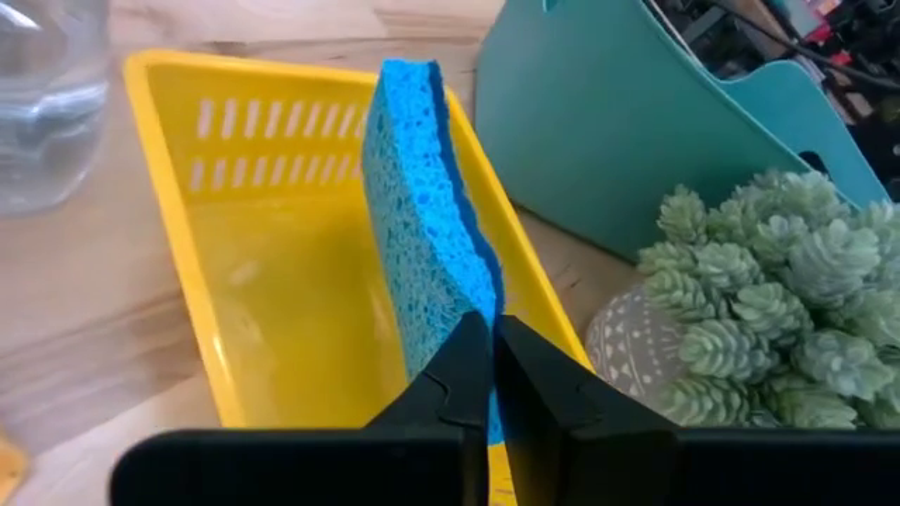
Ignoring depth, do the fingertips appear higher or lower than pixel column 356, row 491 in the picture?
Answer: Higher.
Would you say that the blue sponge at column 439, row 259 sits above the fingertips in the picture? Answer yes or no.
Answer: Yes.
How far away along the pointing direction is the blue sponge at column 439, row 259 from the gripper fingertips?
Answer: 6 mm.
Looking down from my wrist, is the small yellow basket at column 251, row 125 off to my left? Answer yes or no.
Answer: Yes.
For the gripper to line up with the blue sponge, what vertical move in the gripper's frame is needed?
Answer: 18 mm up.
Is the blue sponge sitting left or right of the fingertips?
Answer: Left.
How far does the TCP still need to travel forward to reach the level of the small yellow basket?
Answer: 58 mm.
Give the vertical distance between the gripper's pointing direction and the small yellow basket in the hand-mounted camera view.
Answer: 45 mm up.
